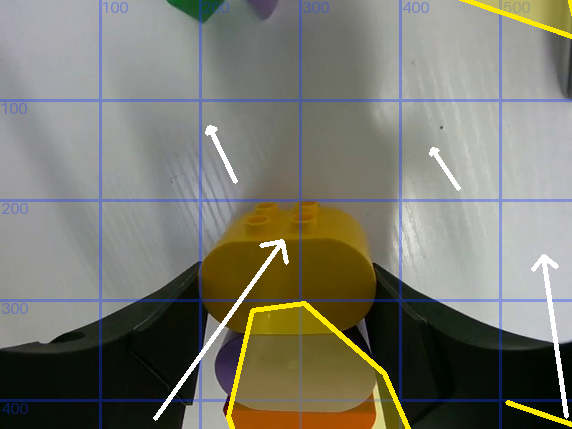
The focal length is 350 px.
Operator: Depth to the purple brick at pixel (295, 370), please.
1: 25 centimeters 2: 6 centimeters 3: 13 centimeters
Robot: 3
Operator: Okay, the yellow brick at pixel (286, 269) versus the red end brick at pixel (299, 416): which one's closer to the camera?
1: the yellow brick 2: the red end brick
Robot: 1
